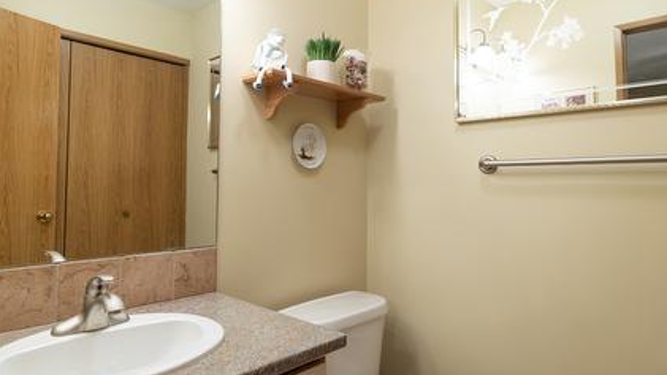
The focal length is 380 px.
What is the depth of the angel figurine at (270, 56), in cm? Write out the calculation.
Endpoints: (282, 33), (282, 85)
True span ~ 16.6 cm
Apparent span = 85 - 33 = 52 px
Distance from the camera = focal length * true span / apparent span = 380 * 16.6 / 52 = 121.3 cm
